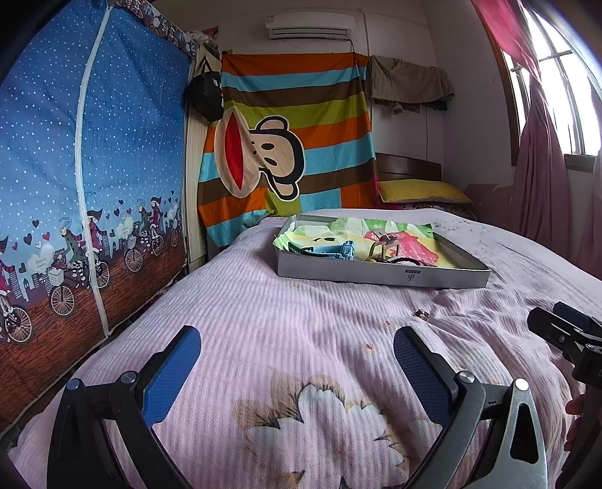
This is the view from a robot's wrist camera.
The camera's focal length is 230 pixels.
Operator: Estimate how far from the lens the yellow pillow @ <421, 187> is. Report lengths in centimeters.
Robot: 131.0
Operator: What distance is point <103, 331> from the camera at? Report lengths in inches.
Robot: 22.8
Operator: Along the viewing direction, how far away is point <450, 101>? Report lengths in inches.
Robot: 52.3
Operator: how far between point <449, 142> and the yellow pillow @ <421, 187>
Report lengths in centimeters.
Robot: 78.1
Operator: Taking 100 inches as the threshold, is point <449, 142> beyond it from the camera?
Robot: no
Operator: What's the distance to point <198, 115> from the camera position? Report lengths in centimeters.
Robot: 118.6
